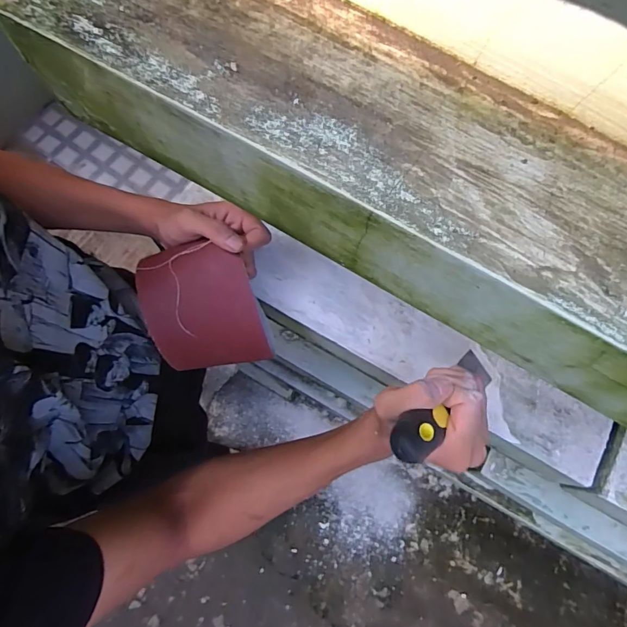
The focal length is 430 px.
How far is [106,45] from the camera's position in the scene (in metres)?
0.208

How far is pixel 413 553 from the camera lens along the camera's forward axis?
141.4 centimetres

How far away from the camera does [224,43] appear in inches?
8.32

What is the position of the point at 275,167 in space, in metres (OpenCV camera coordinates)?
(-0.018, -0.069, 0.205)

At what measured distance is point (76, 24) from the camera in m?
0.209

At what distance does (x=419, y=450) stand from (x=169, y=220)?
29.5 cm

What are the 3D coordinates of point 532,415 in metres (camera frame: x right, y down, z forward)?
(0.227, 0.106, 0.448)

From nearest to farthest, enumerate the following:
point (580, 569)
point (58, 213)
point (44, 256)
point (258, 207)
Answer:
point (258, 207) < point (44, 256) < point (58, 213) < point (580, 569)

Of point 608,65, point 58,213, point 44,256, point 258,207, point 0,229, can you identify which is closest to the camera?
point 608,65

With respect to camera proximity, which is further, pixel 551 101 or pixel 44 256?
pixel 44 256

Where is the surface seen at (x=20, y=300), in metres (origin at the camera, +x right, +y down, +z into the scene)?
(-0.244, -0.011, 0.360)

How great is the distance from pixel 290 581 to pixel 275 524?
176 millimetres

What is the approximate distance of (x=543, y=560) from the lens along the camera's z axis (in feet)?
4.620

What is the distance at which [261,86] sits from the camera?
206 mm

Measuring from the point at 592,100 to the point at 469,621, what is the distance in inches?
64.26

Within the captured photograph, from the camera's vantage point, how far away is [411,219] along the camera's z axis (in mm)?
192

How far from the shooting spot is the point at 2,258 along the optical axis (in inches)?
13.29

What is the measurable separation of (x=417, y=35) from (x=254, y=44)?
0.264 feet

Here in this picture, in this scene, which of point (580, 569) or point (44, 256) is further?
point (580, 569)

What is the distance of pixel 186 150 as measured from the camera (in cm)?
23.9

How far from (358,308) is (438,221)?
0.926ft

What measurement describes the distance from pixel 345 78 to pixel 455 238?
3.77 inches
